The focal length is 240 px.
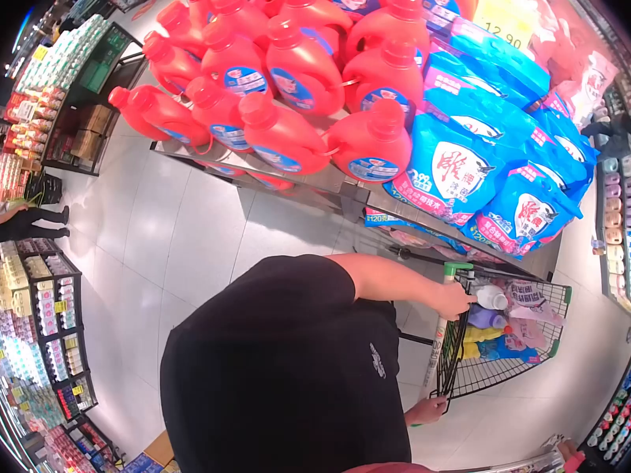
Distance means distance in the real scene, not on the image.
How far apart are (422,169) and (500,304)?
61.1 cm

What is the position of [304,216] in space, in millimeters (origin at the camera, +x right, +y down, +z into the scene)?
(-68, -122, 1493)

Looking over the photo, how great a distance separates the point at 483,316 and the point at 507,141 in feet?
2.301

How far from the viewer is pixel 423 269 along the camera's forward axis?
142.8 cm

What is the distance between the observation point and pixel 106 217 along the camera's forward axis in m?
1.628

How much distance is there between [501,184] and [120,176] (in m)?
2.427

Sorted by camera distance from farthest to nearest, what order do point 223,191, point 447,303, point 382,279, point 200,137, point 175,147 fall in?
point 223,191
point 175,147
point 200,137
point 447,303
point 382,279

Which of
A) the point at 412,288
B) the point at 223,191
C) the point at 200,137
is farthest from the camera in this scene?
the point at 223,191

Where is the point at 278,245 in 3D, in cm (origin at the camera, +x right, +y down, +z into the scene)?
(-23.7, 5.5, 154.1)

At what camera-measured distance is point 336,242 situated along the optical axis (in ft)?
4.829

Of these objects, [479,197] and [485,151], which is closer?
[485,151]

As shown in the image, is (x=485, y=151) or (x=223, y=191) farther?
(x=223, y=191)

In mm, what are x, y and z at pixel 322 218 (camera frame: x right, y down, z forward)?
(44, -111, 1490)

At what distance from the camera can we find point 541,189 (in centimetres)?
36.6

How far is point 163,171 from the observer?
5.185ft

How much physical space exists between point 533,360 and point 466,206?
879mm

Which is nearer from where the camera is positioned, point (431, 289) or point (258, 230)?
point (431, 289)

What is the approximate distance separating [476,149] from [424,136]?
12.1cm

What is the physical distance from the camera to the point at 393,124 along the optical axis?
35.3 cm

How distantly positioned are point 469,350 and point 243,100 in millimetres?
1191

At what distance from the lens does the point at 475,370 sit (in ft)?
2.455

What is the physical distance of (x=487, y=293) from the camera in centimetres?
72.4

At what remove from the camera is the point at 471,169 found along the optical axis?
18.07 inches
